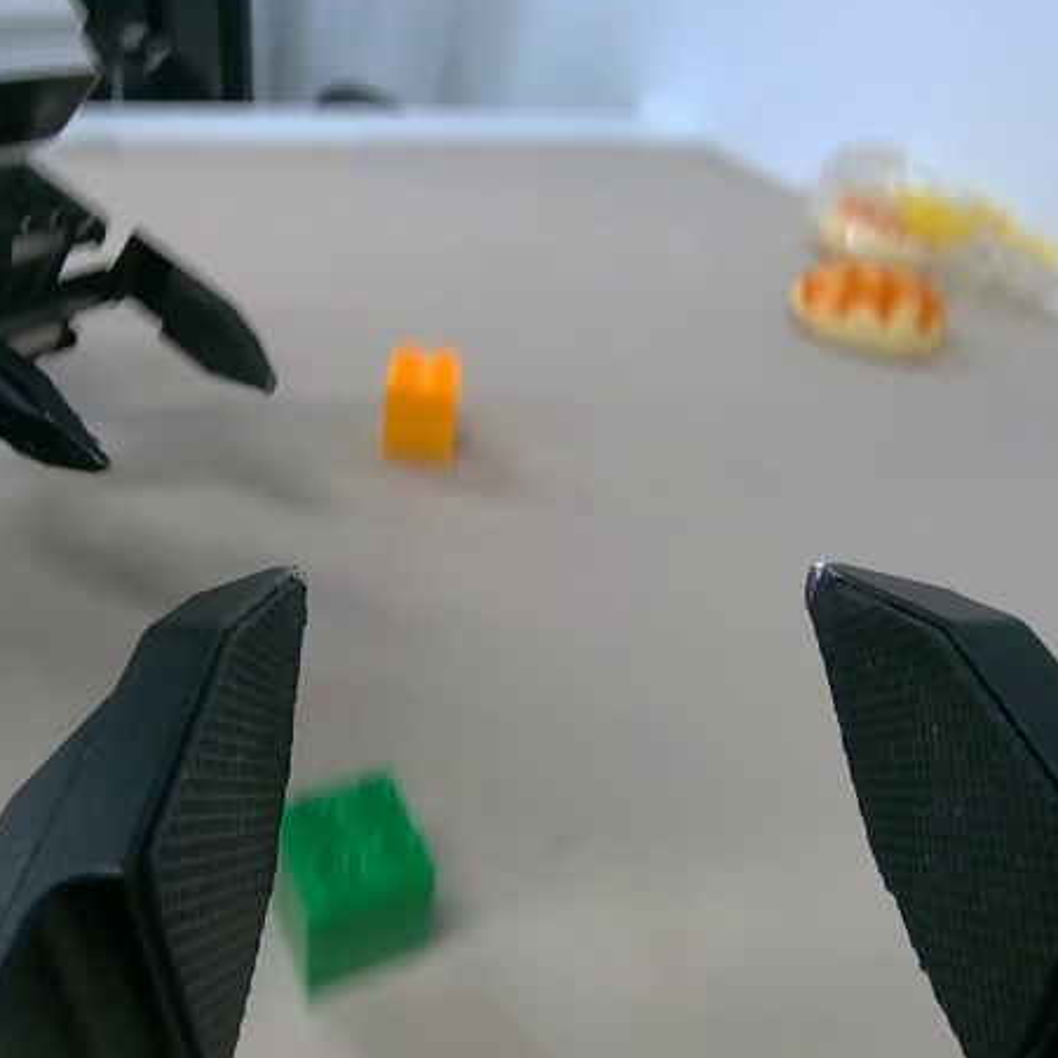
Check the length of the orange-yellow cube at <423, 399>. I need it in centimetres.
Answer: 4.9
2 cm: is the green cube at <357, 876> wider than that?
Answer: yep
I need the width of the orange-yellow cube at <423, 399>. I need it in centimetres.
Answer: 3.2
